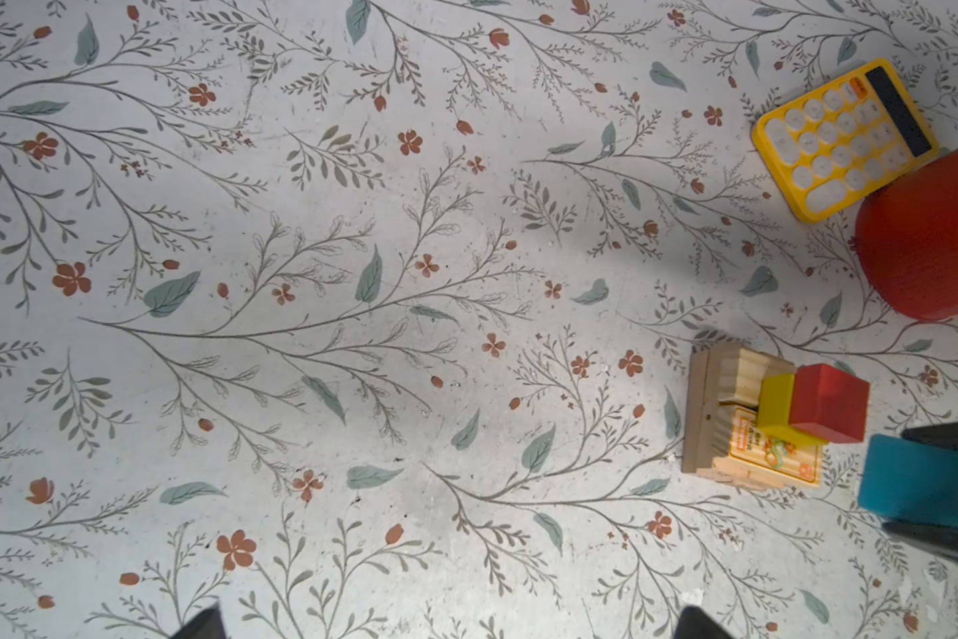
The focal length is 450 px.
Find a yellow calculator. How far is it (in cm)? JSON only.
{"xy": [842, 137], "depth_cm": 34.5}
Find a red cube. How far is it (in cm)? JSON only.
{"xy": [829, 399], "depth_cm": 22.8}
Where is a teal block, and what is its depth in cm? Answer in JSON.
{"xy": [912, 479], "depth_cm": 17.7}
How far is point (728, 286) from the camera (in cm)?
32.0
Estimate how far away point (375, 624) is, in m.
0.244
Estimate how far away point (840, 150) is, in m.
0.341
